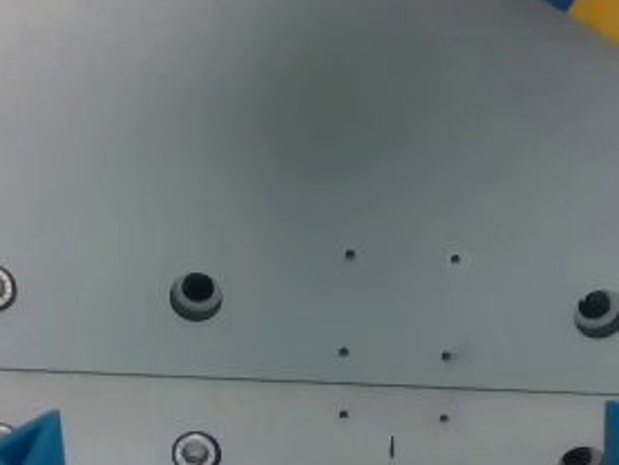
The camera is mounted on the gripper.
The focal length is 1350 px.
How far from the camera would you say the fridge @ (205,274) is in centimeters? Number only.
no fridge visible
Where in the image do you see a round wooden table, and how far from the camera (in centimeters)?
round wooden table not visible
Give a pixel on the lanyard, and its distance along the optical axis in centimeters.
no lanyard in this image
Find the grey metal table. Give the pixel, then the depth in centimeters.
(271,83), 43.9 centimetres
